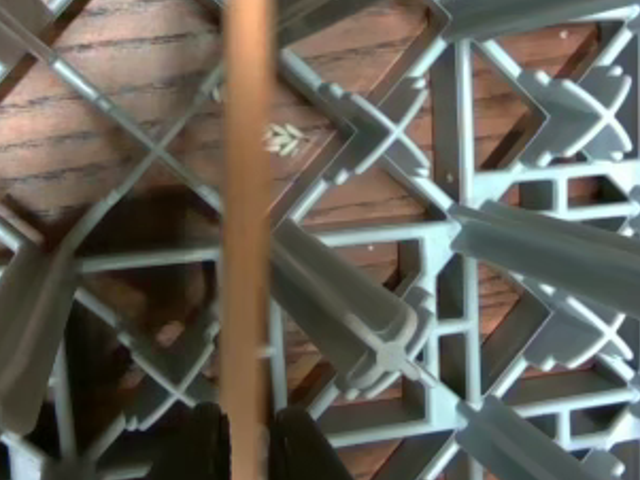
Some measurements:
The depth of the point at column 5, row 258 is 0.161 m.
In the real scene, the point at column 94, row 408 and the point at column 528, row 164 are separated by 0.124 m, point to point.
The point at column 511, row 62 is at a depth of 0.174 m.
